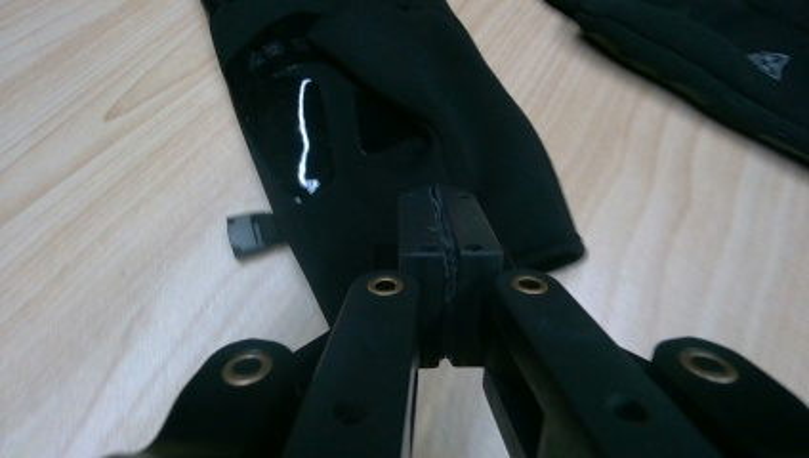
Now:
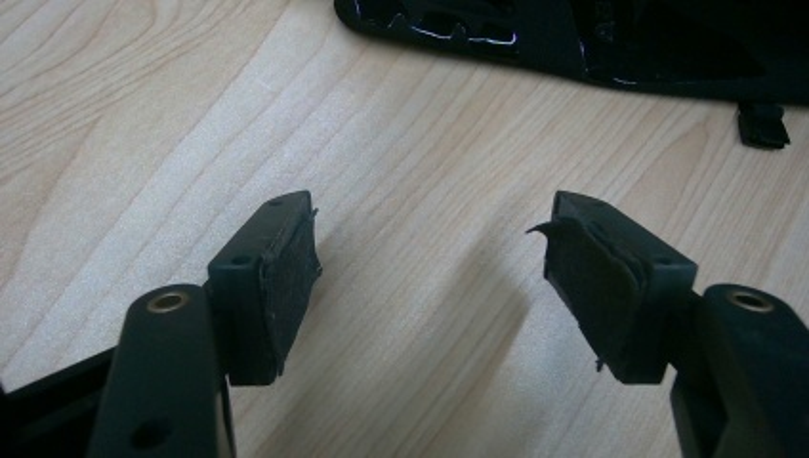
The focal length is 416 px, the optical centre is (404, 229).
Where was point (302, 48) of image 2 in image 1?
out of view
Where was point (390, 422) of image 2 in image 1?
out of view
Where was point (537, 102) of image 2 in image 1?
out of view
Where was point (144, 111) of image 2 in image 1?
out of view
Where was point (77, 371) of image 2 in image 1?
on the gripper
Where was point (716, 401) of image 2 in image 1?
on the gripper
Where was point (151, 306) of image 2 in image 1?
on the gripper
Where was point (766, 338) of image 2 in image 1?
on the gripper
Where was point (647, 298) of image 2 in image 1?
on the gripper
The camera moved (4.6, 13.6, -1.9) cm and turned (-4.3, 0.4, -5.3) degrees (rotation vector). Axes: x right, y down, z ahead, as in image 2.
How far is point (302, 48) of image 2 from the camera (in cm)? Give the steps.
In image 1: out of view, so can't triangulate
Estimated depth ≈ 13.0 cm
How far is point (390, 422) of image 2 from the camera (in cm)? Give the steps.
In image 1: out of view, so can't triangulate
Estimated depth ≈ 9.9 cm
